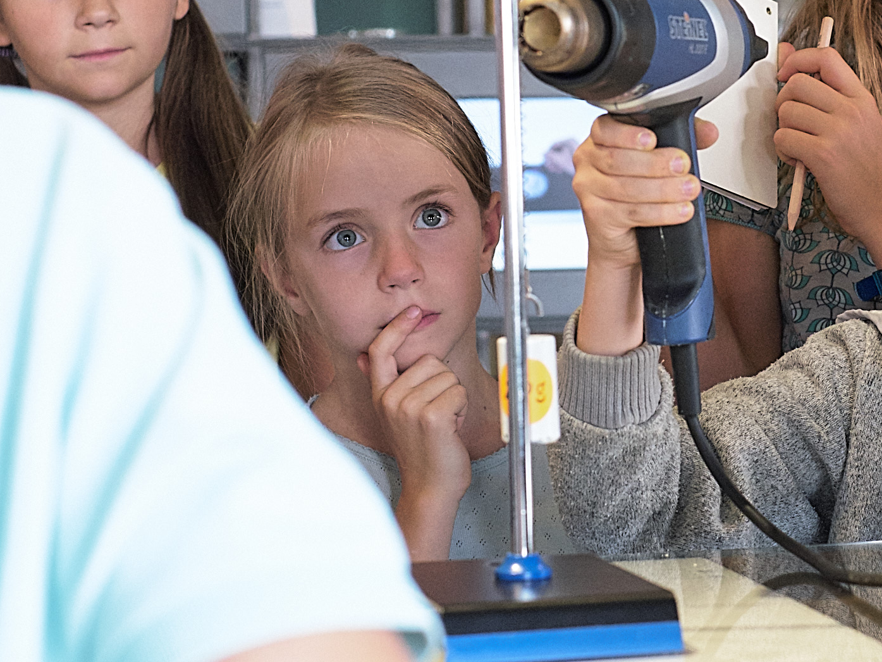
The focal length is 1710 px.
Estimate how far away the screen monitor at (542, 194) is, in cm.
294.7
